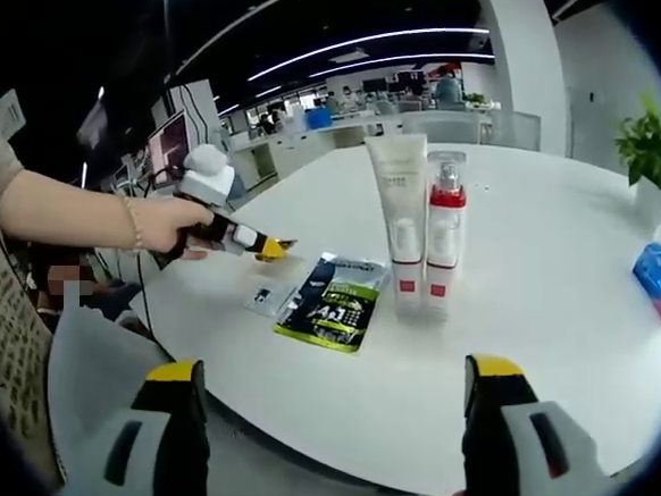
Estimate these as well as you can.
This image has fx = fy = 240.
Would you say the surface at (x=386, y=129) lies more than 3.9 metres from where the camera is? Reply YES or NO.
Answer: NO.
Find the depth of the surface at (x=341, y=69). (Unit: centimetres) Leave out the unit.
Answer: 437.4
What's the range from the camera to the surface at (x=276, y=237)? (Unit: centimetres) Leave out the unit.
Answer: 50.0
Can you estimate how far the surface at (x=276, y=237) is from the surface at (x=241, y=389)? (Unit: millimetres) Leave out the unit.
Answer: 334
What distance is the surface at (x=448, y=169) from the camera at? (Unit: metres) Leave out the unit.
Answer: 0.201
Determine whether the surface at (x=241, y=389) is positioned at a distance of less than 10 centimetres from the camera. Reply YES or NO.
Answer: NO.
